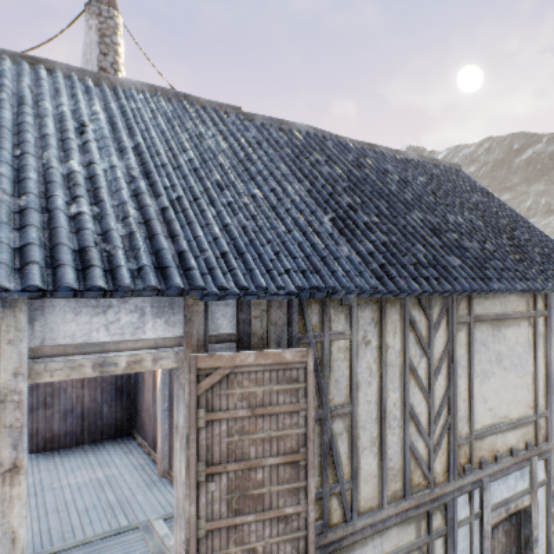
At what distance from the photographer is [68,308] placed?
384 centimetres

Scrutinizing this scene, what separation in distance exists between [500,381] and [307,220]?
422 centimetres

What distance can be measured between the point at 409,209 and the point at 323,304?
2.90 meters

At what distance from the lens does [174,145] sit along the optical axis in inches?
225

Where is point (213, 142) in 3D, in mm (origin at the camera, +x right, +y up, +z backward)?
(-841, 1858, -6320)

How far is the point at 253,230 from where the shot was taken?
4.74 metres

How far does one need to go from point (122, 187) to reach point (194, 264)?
1.26 metres

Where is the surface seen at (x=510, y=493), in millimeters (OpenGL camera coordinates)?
(3820, -3544, -6756)

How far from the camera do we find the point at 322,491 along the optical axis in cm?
496

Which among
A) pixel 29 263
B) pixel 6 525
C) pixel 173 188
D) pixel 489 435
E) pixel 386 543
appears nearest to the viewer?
pixel 29 263

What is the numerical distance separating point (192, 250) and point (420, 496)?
175 inches

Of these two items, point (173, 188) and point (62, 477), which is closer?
point (173, 188)

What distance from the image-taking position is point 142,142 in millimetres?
5515

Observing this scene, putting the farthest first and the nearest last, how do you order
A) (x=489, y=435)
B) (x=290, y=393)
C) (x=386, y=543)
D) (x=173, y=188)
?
(x=489, y=435), (x=386, y=543), (x=173, y=188), (x=290, y=393)

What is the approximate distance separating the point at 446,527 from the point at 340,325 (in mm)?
3481

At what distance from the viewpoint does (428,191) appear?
8084 millimetres

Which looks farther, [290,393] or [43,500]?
[43,500]

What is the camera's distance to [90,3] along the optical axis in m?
10.1

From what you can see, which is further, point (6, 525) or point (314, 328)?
point (314, 328)

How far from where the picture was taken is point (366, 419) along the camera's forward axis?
533 cm

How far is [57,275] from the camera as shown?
331 centimetres

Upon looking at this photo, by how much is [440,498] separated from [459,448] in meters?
0.75

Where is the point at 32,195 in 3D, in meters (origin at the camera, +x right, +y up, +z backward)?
(-1.98, 0.67, -3.93)
